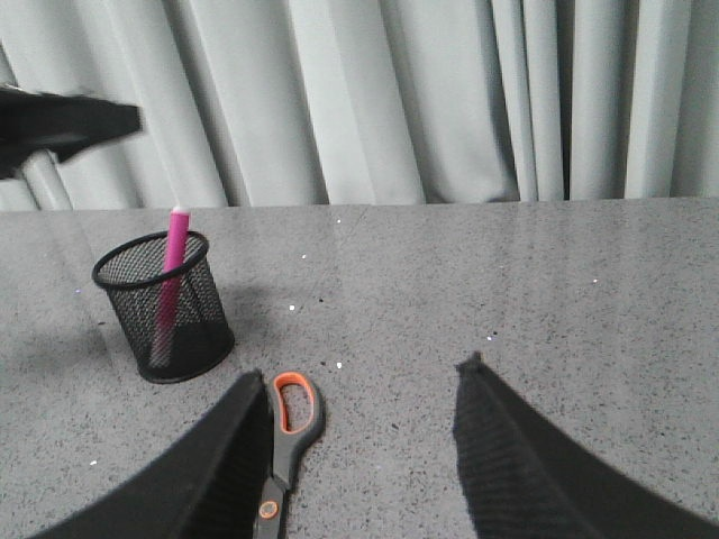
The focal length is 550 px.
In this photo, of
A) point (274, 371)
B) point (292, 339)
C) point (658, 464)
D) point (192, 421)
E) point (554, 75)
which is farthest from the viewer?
point (554, 75)

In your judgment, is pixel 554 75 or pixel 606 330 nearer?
pixel 606 330

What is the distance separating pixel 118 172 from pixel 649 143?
70.0 cm

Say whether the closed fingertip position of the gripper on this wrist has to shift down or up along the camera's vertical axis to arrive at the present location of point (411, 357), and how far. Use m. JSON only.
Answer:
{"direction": "down", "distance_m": 0.046}

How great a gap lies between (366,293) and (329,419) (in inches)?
6.29

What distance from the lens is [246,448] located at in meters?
0.093

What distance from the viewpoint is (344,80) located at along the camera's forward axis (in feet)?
2.048

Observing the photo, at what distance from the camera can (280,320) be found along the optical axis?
1.651 ft

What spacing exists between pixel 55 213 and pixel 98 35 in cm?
30.2

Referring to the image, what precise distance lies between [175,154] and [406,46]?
1.108 feet

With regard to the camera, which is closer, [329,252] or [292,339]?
[292,339]

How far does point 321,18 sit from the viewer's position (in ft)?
1.960

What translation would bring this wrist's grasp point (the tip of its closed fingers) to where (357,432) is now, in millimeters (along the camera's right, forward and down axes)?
(-5, 251, 85)

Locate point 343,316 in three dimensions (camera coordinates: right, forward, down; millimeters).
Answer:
(-19, 492, 52)

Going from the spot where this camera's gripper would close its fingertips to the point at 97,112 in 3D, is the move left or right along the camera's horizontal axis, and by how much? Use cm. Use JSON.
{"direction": "left", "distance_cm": 16.9}

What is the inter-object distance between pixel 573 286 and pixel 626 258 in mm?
67

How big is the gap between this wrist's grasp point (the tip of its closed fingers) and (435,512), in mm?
222

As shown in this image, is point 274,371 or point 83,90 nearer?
point 274,371

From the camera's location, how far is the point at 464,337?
43.8 centimetres

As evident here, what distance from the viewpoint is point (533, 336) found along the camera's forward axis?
0.426 metres

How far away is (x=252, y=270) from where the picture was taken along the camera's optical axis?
0.597 m

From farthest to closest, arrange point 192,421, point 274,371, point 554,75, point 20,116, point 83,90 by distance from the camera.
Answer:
point 83,90 > point 554,75 > point 274,371 > point 192,421 > point 20,116

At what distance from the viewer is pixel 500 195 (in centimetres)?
66.6

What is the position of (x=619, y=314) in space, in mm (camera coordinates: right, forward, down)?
(200, 433, 44)

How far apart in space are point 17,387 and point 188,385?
0.524 feet

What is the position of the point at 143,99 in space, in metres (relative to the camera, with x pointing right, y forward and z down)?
(-0.282, 0.708, -0.203)

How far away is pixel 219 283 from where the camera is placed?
0.584 m
